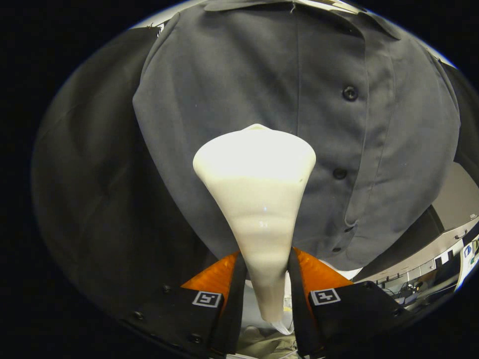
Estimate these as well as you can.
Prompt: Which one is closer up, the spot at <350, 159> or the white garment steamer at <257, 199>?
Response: The white garment steamer at <257, 199>.

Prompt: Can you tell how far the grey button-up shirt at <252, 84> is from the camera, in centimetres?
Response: 11.7 centimetres.

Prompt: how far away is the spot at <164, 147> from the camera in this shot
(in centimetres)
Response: 15.8 centimetres.

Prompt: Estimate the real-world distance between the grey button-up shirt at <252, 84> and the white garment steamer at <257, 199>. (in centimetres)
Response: 10.9 centimetres.

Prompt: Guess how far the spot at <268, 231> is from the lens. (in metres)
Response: 0.111 metres.

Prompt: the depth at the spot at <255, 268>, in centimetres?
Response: 11.1 centimetres.

